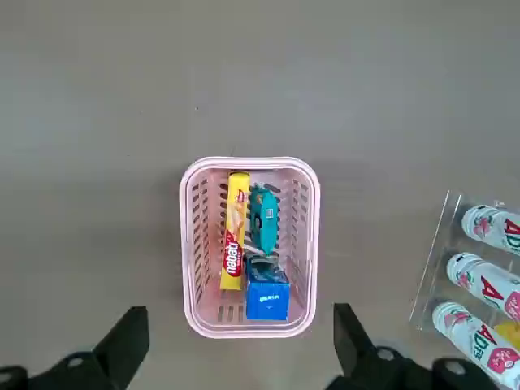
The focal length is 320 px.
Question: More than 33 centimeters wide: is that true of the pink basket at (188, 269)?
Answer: Nope.

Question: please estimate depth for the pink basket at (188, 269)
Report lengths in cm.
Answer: 46.2

